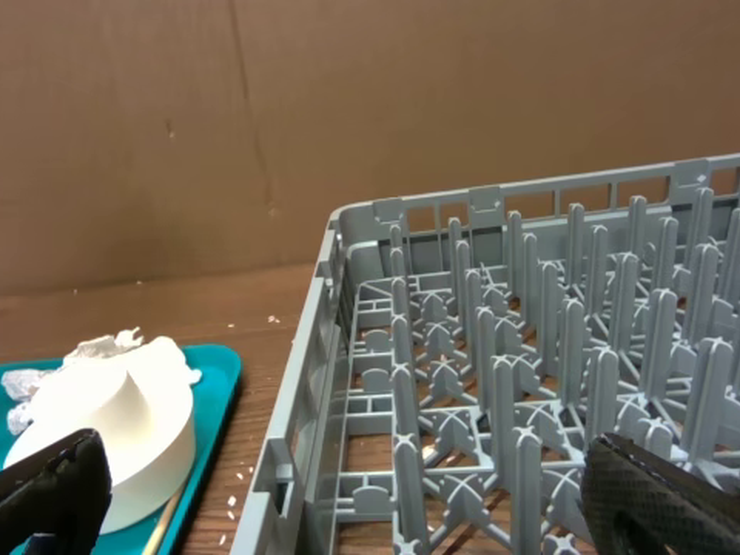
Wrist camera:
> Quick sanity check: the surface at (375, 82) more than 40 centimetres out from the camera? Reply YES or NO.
YES
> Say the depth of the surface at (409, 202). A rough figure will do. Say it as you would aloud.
Forty-nine centimetres
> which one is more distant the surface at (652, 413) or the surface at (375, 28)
The surface at (375, 28)
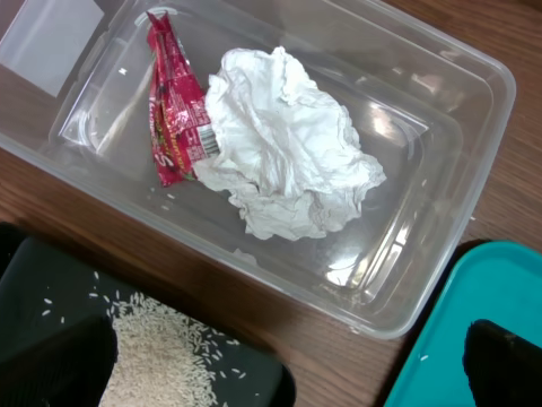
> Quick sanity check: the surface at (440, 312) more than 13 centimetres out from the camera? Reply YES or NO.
YES
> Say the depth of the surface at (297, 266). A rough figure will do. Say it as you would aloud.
Thirty-one centimetres
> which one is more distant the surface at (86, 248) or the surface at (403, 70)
The surface at (86, 248)
